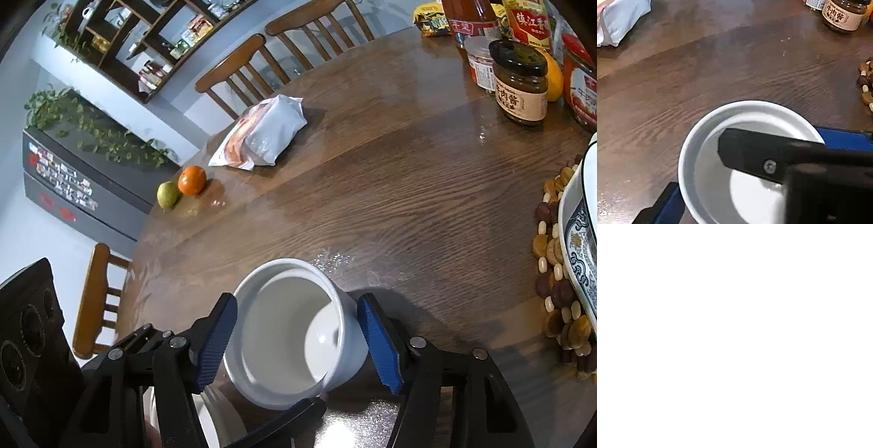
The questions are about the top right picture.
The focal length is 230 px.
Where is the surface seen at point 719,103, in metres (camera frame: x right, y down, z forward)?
(-0.014, -0.008, 0.209)

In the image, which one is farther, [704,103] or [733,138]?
[704,103]

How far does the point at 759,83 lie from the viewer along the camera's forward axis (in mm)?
226

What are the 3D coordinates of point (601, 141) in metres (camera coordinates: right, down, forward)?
(-0.121, 0.024, 0.179)

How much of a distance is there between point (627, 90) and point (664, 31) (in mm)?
96

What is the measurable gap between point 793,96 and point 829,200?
7.61 inches

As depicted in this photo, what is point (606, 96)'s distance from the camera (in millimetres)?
206

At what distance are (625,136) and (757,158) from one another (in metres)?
0.147

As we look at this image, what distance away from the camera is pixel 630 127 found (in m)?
0.189

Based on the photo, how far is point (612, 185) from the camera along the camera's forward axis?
0.159m

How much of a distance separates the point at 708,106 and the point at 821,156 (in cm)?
15.7

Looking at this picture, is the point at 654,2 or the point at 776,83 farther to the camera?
the point at 654,2

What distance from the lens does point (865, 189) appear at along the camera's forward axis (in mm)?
31

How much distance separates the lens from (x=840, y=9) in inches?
10.00

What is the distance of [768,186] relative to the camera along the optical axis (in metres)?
0.126

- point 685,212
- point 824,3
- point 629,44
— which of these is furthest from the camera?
point 824,3

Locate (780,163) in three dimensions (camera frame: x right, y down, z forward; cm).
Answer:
(1.5, 1.7, 7.3)

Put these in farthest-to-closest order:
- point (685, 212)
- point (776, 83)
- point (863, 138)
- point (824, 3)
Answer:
point (824, 3)
point (776, 83)
point (685, 212)
point (863, 138)

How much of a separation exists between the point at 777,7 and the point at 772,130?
24.8 cm

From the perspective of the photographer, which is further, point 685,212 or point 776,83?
point 776,83

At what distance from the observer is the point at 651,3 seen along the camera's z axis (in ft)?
0.906

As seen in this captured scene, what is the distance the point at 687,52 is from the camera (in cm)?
24.4

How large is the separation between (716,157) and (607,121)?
0.128m
